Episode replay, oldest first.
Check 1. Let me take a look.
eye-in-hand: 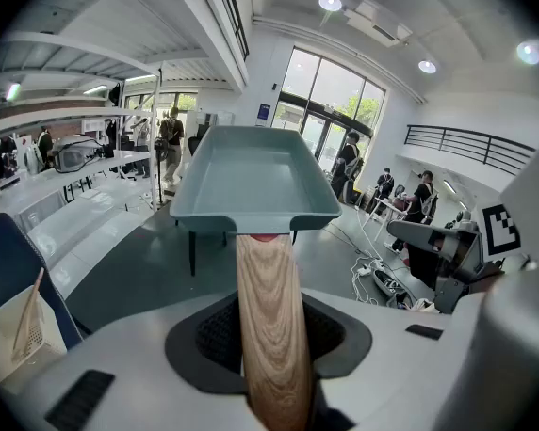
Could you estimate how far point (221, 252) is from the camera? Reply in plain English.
4.2 feet or so.
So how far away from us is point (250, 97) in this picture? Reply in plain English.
The camera is 11.2 feet from point (250, 97).
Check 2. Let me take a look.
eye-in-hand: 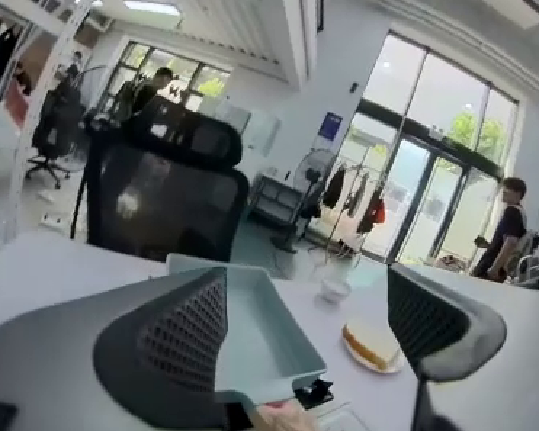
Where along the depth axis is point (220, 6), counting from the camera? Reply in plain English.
Approximately 6.8 feet.
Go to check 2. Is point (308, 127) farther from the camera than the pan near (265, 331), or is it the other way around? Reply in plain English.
Point (308, 127) is further away.
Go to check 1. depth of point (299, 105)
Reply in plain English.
I'd say 12.2 feet.
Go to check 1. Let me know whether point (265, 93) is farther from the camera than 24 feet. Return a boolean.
False
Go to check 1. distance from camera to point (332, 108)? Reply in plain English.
12.1 feet from the camera.
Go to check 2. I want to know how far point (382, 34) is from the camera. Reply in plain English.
Estimated at 9.0 feet.
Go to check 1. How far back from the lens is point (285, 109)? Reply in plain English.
About 12.4 feet from the camera.
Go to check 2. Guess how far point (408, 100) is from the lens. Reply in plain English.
Roughly 10.2 feet from the viewpoint.
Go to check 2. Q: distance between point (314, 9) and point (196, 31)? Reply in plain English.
Roughly 8.1 feet.
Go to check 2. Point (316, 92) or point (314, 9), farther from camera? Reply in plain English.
Point (316, 92) is further away.
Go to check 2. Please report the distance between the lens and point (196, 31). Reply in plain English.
Looks like 10.0 feet.
